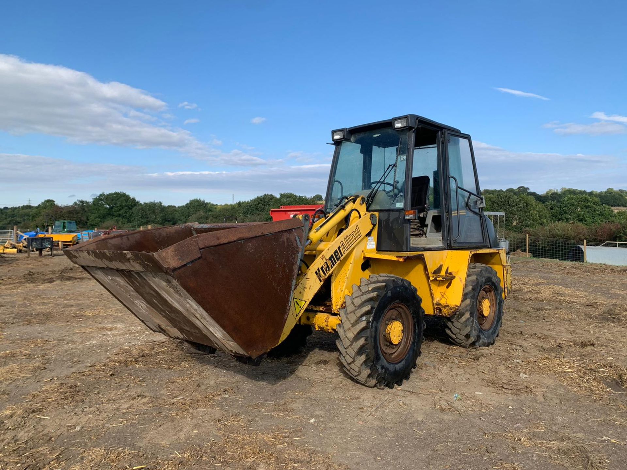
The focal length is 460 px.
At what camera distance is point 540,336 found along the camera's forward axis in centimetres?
715

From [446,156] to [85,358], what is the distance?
218 inches

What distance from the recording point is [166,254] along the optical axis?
3.31 meters

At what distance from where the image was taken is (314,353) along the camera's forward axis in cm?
610

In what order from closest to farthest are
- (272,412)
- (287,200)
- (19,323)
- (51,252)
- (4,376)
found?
1. (272,412)
2. (4,376)
3. (19,323)
4. (51,252)
5. (287,200)

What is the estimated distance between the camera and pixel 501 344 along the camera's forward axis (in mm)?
6668

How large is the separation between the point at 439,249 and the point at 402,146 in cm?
144

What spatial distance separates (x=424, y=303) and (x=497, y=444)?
7.83 feet

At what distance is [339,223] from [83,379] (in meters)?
3.39

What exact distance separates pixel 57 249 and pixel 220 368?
29.3 m

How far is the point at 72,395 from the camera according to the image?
468 centimetres

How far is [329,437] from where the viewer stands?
3.78 m

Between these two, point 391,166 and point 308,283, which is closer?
point 308,283

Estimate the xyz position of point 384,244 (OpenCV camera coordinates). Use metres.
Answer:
(0.86, 0.12, 5.55)

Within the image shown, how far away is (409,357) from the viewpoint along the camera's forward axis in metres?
5.01

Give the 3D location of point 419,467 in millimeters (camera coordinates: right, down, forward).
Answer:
(773, 1689, 3354)

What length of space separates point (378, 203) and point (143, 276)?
3016 millimetres

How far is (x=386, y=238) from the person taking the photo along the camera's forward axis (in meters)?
5.55

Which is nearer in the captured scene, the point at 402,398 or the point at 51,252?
the point at 402,398

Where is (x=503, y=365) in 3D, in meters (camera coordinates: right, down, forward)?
(2.33, 1.60, 5.65)

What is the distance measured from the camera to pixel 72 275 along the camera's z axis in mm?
16125

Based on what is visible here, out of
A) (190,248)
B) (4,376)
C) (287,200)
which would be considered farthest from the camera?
(287,200)

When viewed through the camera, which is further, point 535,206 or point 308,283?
point 535,206
